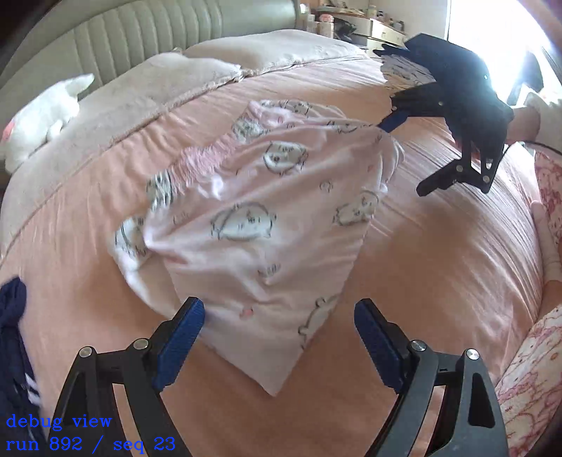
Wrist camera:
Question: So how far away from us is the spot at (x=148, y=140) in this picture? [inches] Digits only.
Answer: 11.3

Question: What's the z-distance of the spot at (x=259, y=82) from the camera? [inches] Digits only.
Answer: 15.5

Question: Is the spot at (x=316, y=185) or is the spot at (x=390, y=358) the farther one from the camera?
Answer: spot at (x=316, y=185)

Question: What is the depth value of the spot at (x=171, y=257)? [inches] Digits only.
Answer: 6.1

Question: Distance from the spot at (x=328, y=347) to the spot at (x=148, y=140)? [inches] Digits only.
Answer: 15.0

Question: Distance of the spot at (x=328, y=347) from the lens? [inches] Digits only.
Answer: 5.2

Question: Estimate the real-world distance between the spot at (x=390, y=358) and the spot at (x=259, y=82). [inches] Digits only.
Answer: 20.5

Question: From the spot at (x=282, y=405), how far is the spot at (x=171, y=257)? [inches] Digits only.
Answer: 5.4

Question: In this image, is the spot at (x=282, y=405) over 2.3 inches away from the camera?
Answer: yep

